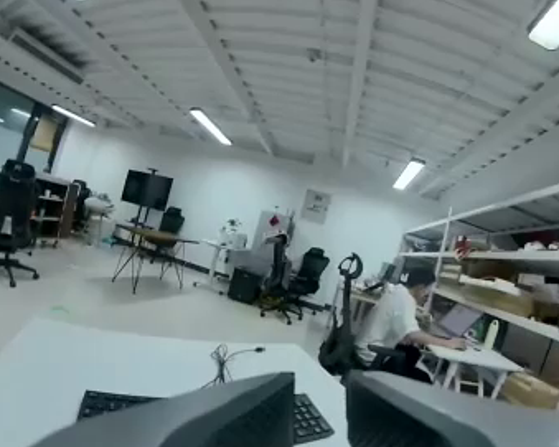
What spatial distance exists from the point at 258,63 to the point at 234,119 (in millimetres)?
1732

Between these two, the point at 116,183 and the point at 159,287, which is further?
the point at 116,183

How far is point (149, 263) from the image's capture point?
4255 millimetres

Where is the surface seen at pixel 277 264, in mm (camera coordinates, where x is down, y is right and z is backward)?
(542, -27, -3268)

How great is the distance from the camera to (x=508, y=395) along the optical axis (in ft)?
2.613

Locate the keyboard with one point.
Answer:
(114,406)

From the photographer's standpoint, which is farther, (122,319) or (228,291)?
(228,291)

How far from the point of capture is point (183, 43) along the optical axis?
8.267 feet

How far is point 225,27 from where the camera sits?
2.137m

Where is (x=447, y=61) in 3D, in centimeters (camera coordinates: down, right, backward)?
(-139.9, 133.3, -163.0)

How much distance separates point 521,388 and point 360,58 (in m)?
2.527

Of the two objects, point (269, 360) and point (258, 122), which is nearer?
point (269, 360)

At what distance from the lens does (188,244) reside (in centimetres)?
489.2

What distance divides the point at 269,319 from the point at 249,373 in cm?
269.4

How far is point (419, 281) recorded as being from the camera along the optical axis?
1436 mm

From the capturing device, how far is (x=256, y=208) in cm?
470.3

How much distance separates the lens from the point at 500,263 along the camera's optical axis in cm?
155.0

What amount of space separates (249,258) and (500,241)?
3.724 meters
